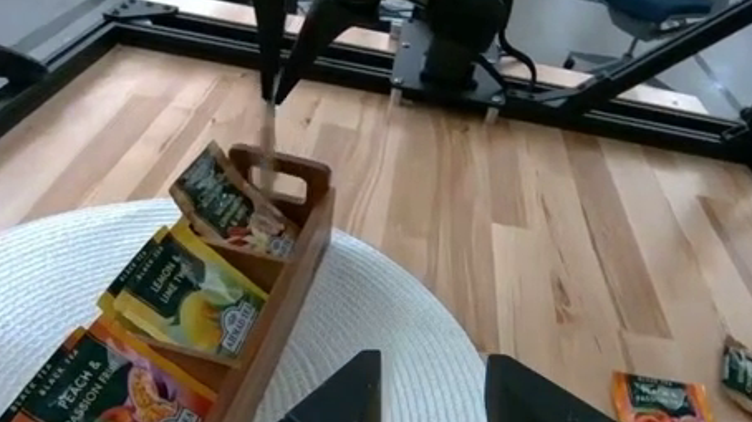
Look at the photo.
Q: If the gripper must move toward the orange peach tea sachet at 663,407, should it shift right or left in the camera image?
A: Right
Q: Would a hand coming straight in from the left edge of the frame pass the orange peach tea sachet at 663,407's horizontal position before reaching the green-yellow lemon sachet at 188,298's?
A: No
